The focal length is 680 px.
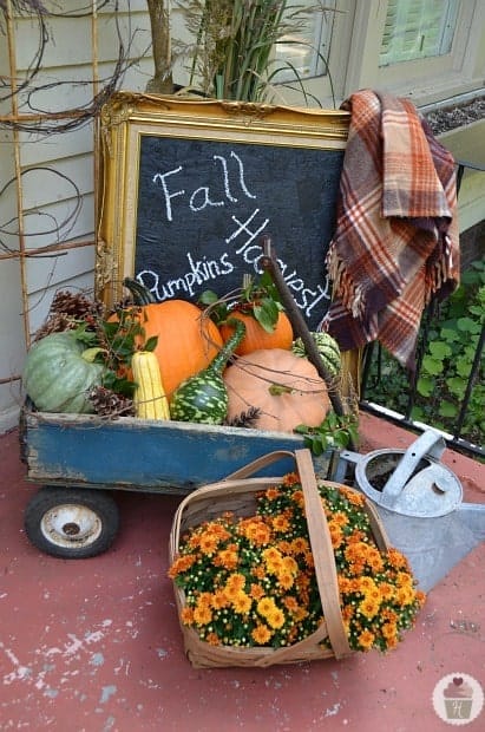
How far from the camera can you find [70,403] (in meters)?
1.82

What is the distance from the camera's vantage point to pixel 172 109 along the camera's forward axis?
6.89 ft

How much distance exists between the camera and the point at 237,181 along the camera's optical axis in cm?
225

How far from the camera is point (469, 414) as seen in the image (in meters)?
4.09

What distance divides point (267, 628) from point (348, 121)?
5.20 feet

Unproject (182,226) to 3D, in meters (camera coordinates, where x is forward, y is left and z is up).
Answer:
(2.27, 0.20, 0.47)

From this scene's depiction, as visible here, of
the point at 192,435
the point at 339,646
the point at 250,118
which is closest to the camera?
the point at 339,646

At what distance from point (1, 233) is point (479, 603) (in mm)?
1936

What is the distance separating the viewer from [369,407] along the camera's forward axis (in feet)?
9.39

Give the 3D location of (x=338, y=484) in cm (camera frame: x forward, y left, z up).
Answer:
(186, -26, -32)

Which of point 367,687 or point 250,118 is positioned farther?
point 250,118

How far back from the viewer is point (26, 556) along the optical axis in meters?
2.00

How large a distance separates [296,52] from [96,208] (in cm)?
200

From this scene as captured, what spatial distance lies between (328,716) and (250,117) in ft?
5.69

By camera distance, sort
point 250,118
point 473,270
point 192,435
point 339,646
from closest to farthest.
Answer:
point 339,646, point 192,435, point 250,118, point 473,270

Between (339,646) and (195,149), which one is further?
(195,149)

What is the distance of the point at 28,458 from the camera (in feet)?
5.99

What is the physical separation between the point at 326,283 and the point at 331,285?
0.06ft

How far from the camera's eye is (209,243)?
2316mm

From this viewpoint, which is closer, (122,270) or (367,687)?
(367,687)

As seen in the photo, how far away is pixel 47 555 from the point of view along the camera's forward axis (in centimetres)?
201

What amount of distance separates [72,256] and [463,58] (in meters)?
4.00

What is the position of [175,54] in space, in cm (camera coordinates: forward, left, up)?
(220, 22, 101)
